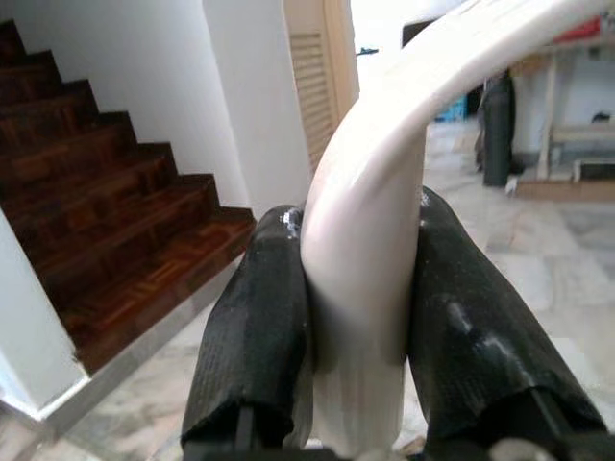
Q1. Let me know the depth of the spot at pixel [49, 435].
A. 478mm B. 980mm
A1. B. 980mm

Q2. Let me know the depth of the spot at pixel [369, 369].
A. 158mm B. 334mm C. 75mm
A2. C. 75mm

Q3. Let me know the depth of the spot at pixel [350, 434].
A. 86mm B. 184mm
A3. A. 86mm

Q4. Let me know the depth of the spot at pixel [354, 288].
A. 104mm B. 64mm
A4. B. 64mm

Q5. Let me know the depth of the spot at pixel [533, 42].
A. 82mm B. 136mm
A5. A. 82mm

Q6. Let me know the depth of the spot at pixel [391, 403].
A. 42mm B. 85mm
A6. B. 85mm

